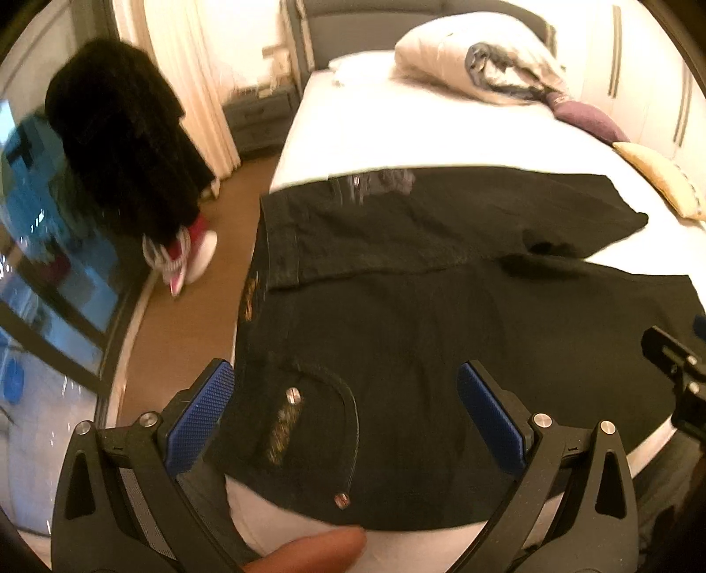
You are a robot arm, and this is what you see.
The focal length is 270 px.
> Depth estimate for the spot at pixel [189, 314], please.
104.3 cm
> So is the spot at pixel [126, 321] further from the camera than 200 cm, would you say? Yes or no?
no
> What is the direct line distance between the spot at pixel [336, 93] and the spot at pixel [521, 136]?
72.9 cm
> Tell me if the spot at pixel [336, 93] is nearer to the camera than 50 cm. Yes or no?
no
> Find the depth of the spot at pixel [521, 136].
58.0 cm
> Which one is more in the foreground, the spot at pixel [188, 455] or the spot at pixel [348, 66]?
the spot at pixel [188, 455]
> Find the depth of the spot at pixel [426, 508].
13.2 cm
